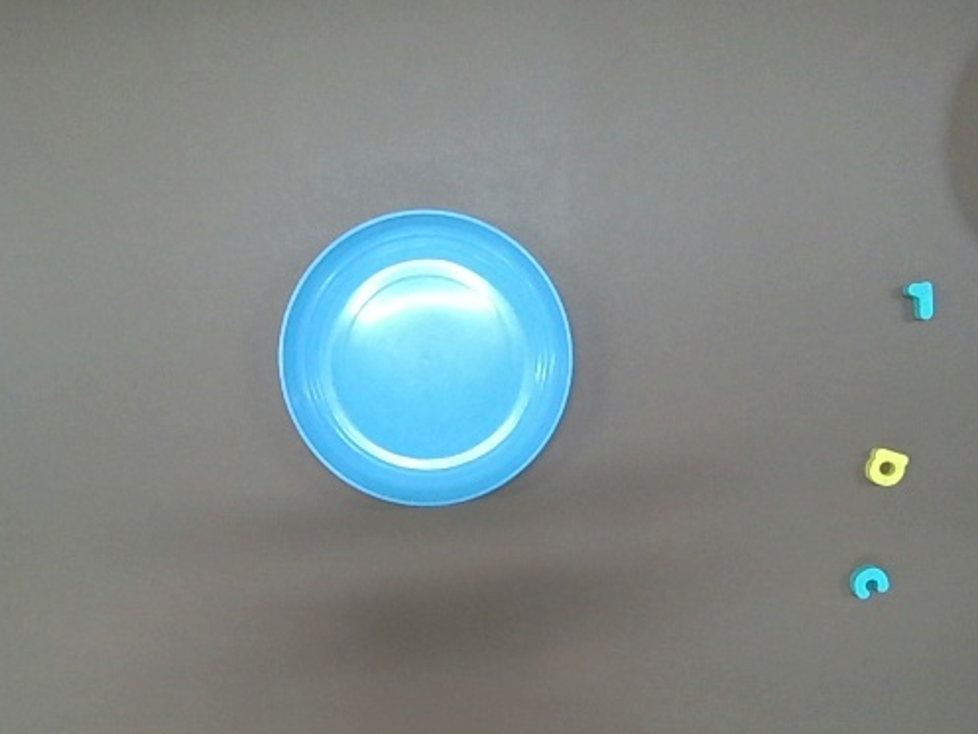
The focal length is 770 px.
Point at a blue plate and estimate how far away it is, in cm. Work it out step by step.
Pixel: (426, 339)
Edges: (426, 211), (426, 504)
Apparent size = 504 - 211 = 293 px
Actual size ≈ 19.7 cm
Depth = focal length * actual size / apparent size = 770 * 19.7 / 293 = 51.8 cm
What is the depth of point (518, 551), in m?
0.558
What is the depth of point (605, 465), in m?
0.547
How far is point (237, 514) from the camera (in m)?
0.556
